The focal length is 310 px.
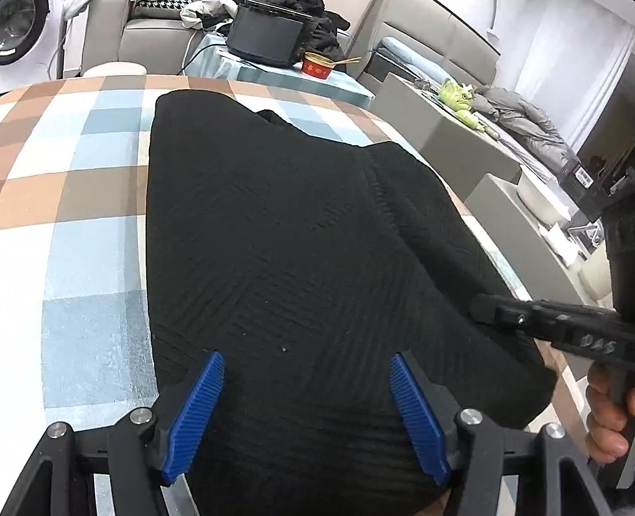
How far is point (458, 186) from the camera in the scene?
98.5 centimetres

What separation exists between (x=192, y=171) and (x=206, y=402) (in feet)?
0.582

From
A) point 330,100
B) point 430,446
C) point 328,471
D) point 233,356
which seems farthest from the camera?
point 330,100

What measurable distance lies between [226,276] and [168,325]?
0.046 metres

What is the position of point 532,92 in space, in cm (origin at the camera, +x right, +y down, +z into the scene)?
(284.5, -220.4, 291.0)

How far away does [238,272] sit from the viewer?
17.6 cm

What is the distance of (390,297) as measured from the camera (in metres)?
0.207

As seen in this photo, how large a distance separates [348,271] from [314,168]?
0.389 ft

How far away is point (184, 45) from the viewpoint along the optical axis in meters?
1.180

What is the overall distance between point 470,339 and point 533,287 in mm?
334

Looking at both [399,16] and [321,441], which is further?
[399,16]

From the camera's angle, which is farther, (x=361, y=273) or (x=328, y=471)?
(x=361, y=273)

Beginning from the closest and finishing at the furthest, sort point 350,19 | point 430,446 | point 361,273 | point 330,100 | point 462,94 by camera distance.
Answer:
point 430,446 < point 361,273 < point 330,100 < point 462,94 < point 350,19

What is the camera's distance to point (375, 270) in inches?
8.63

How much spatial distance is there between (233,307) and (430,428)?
0.118 metres

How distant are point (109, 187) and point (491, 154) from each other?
1.106 m

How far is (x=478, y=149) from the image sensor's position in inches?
35.22

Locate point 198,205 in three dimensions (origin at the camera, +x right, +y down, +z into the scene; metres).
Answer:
(-0.080, -0.036, 0.198)

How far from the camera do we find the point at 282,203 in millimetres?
232

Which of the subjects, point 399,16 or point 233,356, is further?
point 399,16

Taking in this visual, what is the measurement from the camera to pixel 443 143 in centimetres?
84.9

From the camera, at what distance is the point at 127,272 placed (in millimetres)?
170

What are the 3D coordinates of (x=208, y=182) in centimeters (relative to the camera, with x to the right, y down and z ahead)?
(-8.0, -5.6, 21.5)
